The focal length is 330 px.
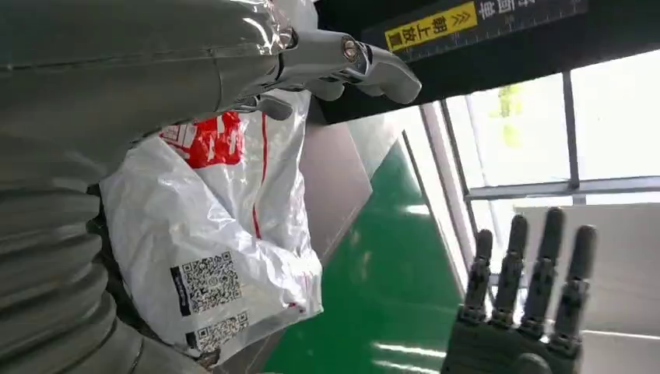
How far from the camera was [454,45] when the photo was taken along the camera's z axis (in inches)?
13.15

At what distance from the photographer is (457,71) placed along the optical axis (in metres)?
0.347

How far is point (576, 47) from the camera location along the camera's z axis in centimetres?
28.9

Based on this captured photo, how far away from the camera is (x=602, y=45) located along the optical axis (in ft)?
0.921

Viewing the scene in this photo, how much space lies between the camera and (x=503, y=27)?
1.008 feet

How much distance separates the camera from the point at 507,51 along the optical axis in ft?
1.038

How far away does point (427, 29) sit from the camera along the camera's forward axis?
0.338m

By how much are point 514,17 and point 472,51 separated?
4.5 centimetres

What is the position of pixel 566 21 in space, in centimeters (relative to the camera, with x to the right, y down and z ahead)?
(19.9, -14.4, 28.4)

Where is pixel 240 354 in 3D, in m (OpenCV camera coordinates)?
(-0.092, 0.158, 0.317)

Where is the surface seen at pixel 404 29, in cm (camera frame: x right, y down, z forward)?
(7.2, -16.7, 34.9)

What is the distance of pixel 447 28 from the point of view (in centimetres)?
32.9

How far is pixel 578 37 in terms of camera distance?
0.285 meters
